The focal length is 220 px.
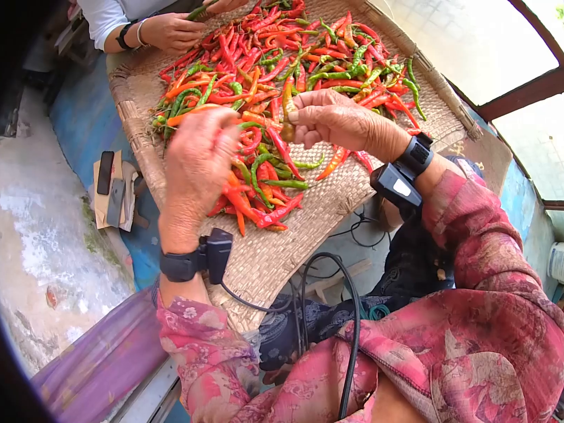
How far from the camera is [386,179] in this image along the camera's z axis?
0.224m

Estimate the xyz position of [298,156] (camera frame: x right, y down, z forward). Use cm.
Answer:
(2.8, -10.1, 39.0)

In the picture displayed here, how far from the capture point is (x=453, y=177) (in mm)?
202

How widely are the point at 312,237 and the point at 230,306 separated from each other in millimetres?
172

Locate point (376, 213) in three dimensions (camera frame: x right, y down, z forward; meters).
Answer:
(0.323, 0.007, 0.693)

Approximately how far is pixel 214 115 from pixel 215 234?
13.2cm

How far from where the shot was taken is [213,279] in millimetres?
259

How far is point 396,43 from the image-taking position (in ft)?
1.070

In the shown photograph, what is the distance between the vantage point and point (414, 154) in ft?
0.705

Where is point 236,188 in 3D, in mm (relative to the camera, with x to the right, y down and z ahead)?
(-66, -33, 308)

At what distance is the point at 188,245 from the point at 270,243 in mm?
170

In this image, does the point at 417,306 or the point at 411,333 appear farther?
the point at 417,306

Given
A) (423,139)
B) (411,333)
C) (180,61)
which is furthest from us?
(180,61)

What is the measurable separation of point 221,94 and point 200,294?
318 mm

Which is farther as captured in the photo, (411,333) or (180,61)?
(180,61)

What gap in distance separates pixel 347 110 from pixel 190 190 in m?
0.185

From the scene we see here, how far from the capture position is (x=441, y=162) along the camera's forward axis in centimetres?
21.2

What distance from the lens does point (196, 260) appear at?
0.239m

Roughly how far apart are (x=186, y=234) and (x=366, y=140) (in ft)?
0.751

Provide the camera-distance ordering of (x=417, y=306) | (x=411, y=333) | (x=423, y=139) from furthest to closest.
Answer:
(x=417, y=306), (x=423, y=139), (x=411, y=333)

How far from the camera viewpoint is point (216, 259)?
24.4 centimetres

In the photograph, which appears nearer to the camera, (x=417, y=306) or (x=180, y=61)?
(x=417, y=306)

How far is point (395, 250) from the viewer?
37.8cm
